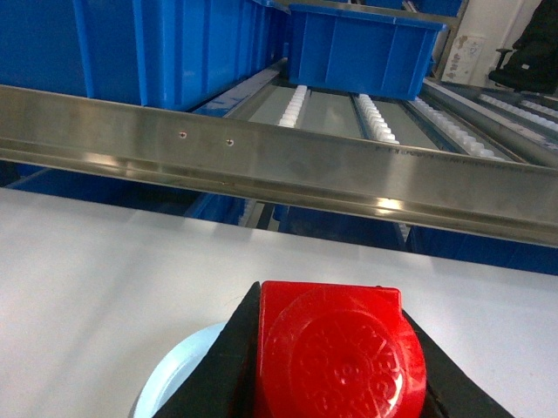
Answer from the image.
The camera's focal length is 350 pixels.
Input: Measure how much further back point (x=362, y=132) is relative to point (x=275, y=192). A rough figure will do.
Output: Estimated 219 millimetres.
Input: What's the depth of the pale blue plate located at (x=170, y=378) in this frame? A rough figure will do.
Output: Looks like 329 millimetres.
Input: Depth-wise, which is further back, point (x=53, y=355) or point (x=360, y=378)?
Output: Point (x=53, y=355), I'd say.
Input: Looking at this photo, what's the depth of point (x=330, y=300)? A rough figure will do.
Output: The depth is 69 millimetres.
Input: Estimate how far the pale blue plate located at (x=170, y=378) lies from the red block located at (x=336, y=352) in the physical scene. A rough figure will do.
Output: About 320 millimetres apart.
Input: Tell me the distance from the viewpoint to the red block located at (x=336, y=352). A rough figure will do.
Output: That's 63 millimetres.
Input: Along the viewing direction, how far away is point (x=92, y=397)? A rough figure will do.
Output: Maybe 320 millimetres.
